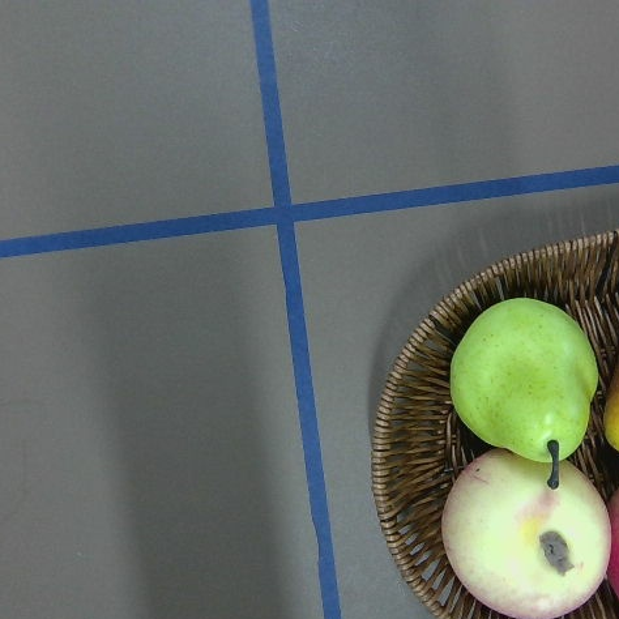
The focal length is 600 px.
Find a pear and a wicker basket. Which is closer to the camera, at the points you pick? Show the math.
Pear: pixel (524, 366), depth ≈ 27.7 cm
Wicker basket: pixel (422, 444), depth ≈ 34.1 cm
Comparison: 27.7 < 34.1
Closer to the camera: pear
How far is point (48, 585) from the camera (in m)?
0.36
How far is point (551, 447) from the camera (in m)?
0.26
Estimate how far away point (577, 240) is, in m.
0.31
